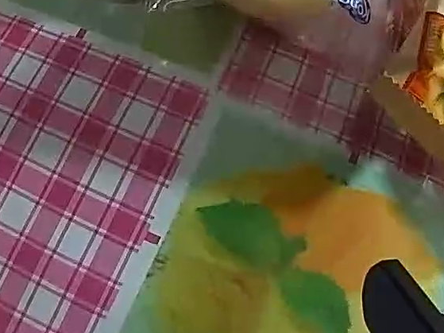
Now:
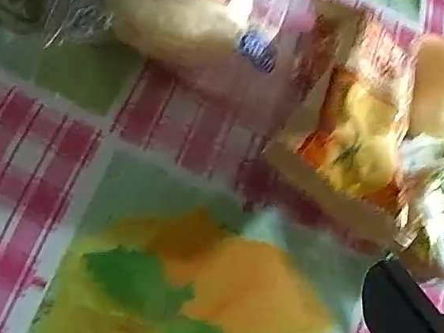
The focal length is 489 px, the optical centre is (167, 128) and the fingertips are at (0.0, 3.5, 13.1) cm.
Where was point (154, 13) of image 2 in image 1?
out of view
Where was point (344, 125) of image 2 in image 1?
[443, 64]
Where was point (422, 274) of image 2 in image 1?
out of view
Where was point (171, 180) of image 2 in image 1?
[279, 134]
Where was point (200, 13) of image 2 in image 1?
out of view
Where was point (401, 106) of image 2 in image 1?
out of view
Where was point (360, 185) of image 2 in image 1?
out of view
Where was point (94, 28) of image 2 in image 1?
out of view
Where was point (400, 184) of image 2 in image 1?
out of view
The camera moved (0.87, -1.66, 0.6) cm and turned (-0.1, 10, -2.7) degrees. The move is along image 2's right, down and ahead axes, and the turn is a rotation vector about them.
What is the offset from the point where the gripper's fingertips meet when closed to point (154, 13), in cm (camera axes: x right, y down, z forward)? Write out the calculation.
In image 1: out of view, so can't triangulate
Estimated depth ≈ 16.9 cm
Right of the camera = (x − centre x) × depth ÷ focal length = (154 − 167) × 16.9 ÷ 489 = -0.4 cm
Down from the camera = (y − centre y) × depth ÷ focal length = (13 − 128) × 16.9 ÷ 489 = -4.0 cm
Offset = (right, down, depth) − fingertips = (-0.4, -4.0, 16.9) − (0.0, 3.5, 13.1) = (-0.4, -7.5, 3.8) cm
Between the fingers? no
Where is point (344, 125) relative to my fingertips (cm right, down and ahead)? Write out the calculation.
In image 1: (443, 64)
Lens distortion: too large to triangulate
Estimated depth ≈ 14.7 cm
Right of the camera ≈ 5.6 cm
Down from the camera ≈ -0.1 cm
Offset = (right, down, depth) − fingertips = (5.6, -0.1, 14.7) − (0.0, 3.5, 13.1) = (5.6, -3.6, 1.6) cm
Between the fingers? no
